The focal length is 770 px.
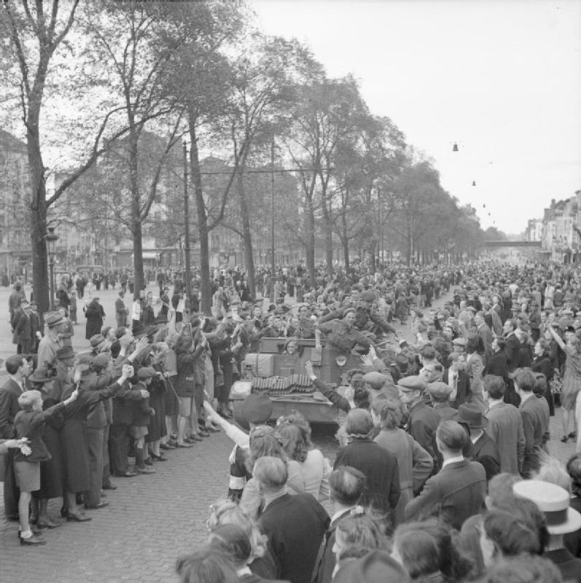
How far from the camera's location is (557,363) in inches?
579

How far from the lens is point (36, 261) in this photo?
21422 mm

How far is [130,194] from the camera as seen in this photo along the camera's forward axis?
26.9 meters

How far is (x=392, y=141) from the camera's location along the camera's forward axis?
57.7 m

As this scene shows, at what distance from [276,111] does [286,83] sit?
1371 millimetres

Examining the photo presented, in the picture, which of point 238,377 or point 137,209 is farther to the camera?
point 137,209

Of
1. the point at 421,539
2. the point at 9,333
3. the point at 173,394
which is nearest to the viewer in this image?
the point at 421,539

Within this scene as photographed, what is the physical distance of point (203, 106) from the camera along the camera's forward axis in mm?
25250

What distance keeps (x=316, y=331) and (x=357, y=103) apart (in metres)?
39.1

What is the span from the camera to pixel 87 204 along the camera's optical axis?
26750 mm

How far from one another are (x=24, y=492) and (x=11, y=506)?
0.58 meters

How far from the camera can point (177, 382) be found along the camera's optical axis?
11.9m

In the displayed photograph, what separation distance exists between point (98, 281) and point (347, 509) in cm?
6247

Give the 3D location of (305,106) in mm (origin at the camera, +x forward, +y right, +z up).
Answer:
(47094, 942, 11376)

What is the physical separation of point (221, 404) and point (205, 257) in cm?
2061

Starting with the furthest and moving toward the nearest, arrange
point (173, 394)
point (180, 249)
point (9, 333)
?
point (180, 249) > point (9, 333) > point (173, 394)

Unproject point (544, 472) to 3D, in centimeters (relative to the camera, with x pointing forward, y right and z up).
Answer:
(477, 159, -113)

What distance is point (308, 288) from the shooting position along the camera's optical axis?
48.6 meters

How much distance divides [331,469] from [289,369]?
6671mm

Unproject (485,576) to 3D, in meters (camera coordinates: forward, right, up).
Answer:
(3.07, 0.78, -1.15)

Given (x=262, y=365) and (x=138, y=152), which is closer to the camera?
(x=262, y=365)

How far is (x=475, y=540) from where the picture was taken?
3912 mm

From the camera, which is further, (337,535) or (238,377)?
(238,377)
